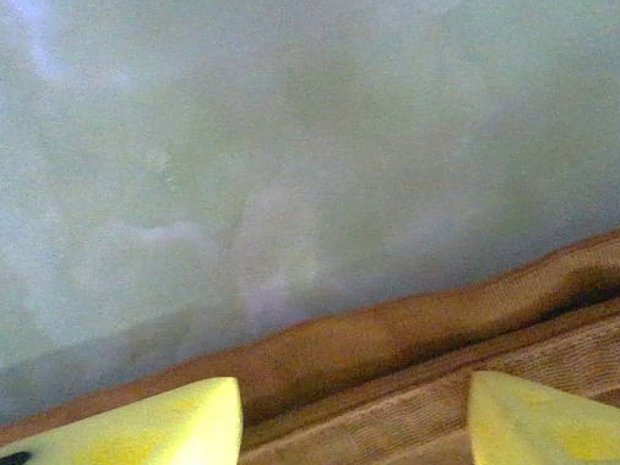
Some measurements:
Find the distance between the trouser hem seen at 466,345 and the camera.
Answer: It's 9 centimeters away.
Find the distance between the surface at 337,370 and the camera.
Answer: It's 10 centimeters away.
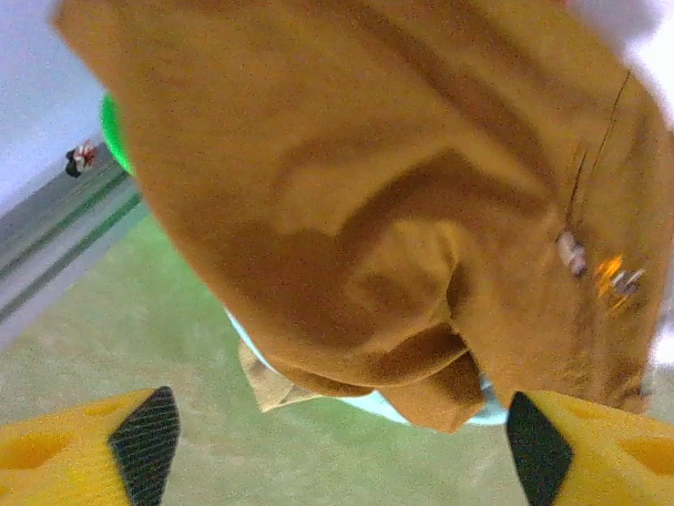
Find the distance between the small pale button seen at 571,252 and the camera.
Answer: It's 23 centimeters away.
Find the distance between the surface at 41,357 and the camera.
Answer: It's 33 centimeters away.
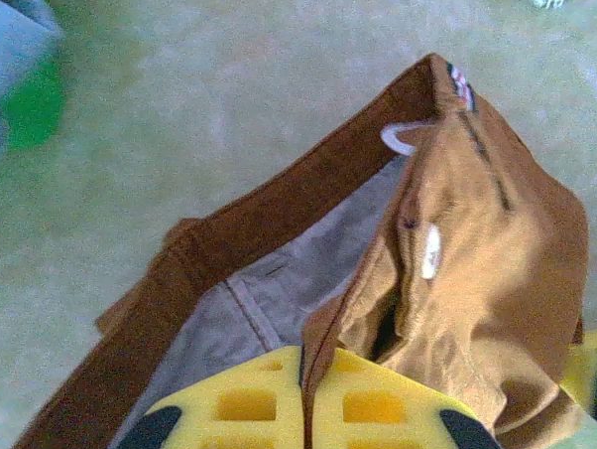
Find the distance between the surface at 515,65 and the camera.
Answer: It's 32 centimeters away.
Find the distance between the surface at 175,94 and the camera.
Answer: It's 31 centimeters away.
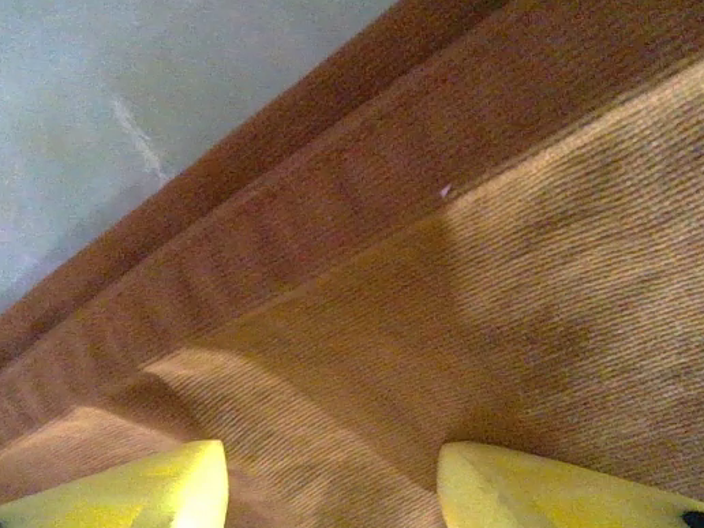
Find the distance between the cloth seen at 532,199 and the camera.
Answer: It's 6 centimeters away.
Find the distance between the surface at 651,14 and the camera.
Answer: It's 6 centimeters away.
